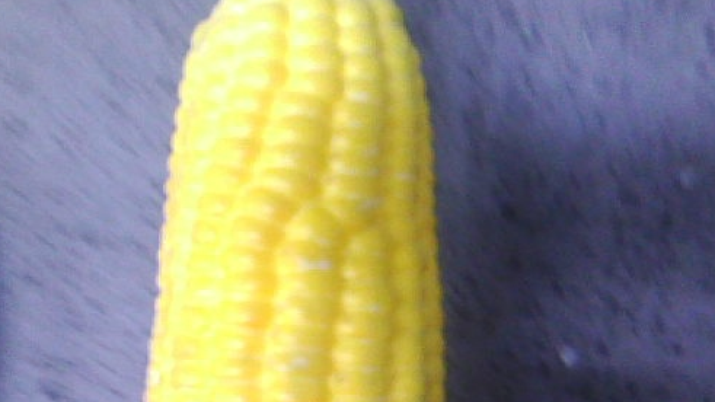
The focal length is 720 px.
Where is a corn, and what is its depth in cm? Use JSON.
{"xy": [296, 386], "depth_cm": 9.5}
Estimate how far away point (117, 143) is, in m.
0.189
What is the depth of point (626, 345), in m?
0.153
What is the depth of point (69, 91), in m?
0.194
